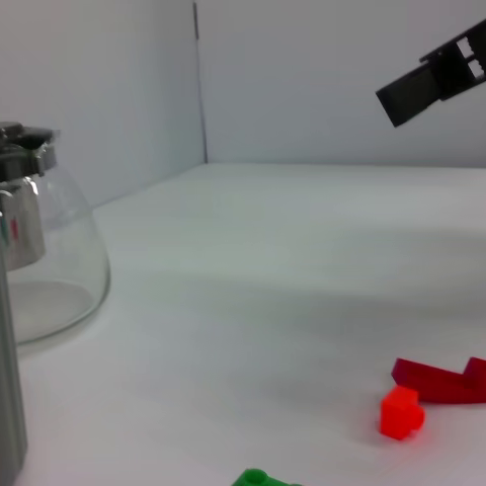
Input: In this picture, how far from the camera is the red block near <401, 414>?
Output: 24.9 cm.
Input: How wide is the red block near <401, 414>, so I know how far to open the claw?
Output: 1.7 cm.
